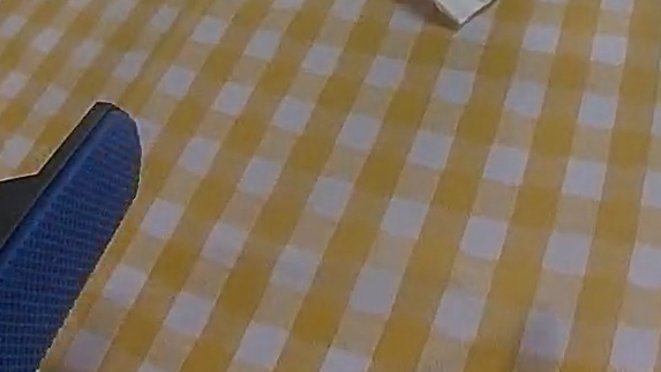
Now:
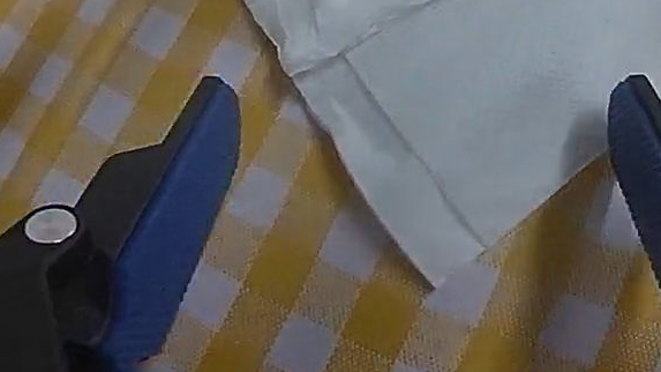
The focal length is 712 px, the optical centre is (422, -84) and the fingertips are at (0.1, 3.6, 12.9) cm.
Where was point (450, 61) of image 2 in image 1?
out of view
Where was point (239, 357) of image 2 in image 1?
[346, 85]
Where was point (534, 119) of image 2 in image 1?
out of view
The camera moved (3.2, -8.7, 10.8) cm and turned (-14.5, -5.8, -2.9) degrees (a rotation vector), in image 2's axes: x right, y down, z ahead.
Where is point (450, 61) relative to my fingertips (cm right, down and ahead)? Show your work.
Same point in image 1: out of view, so can't triangulate
Estimated depth: about 14.1 cm
Right of the camera = (x - centre x) * depth / focal length = (450 - 422) * 14.1 / 712 = 0.6 cm
Down from the camera = (y - centre y) * depth / focal length = (61 - (-84)) * 14.1 / 712 = 2.9 cm
Offset = (right, down, depth) - fingertips = (0.6, 2.9, 14.1) - (0.1, 3.6, 12.9) = (0.5, -0.7, 1.2) cm
If I closed now, would that point be between the fingertips? maybe
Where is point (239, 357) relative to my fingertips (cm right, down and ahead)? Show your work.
Same point in image 1: (346, 85)
Lens distortion: too large to triangulate
Estimated depth: about 11.1 cm
Right of the camera: about -3.4 cm
Down from the camera: about 8.2 cm
Offset = (right, down, depth) - fingertips = (-3.4, 8.2, 11.1) - (0.1, 3.6, 12.9) = (-3.5, 4.6, -1.8) cm
If I closed now, would that point be between the fingertips? no
